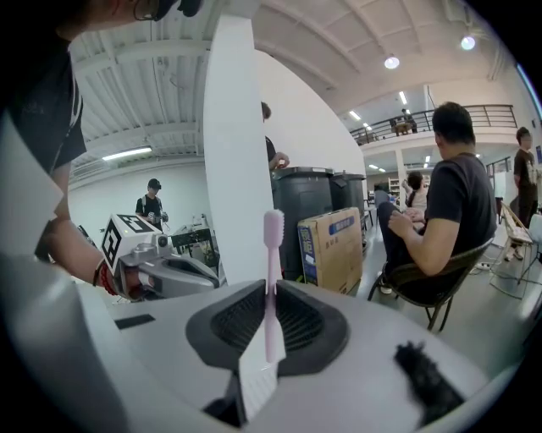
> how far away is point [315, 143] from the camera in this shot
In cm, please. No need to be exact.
Roughly 189 centimetres.
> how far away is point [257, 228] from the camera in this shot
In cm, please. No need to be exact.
Roughly 52 centimetres.
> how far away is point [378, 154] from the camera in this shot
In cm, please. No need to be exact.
Roughly 411 centimetres.
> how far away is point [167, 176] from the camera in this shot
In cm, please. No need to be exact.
Roughly 297 centimetres.
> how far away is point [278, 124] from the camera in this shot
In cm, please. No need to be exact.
Roughly 151 centimetres.
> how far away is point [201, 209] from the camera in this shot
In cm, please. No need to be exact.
Roughly 349 centimetres.
